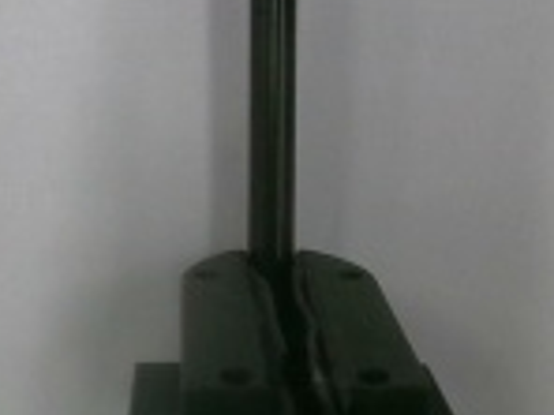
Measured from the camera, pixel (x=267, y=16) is 98 millimeters away.
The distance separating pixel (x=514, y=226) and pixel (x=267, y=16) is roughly 46 millimeters.
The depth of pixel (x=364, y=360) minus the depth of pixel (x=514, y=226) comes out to -42 millimeters.
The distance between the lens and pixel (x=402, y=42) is 114 millimeters.
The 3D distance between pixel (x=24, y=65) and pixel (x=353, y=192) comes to 46 millimeters.
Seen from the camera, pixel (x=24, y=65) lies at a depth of 103 millimeters.
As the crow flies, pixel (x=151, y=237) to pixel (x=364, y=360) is 41 millimeters.
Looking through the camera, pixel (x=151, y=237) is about 106 millimeters away.
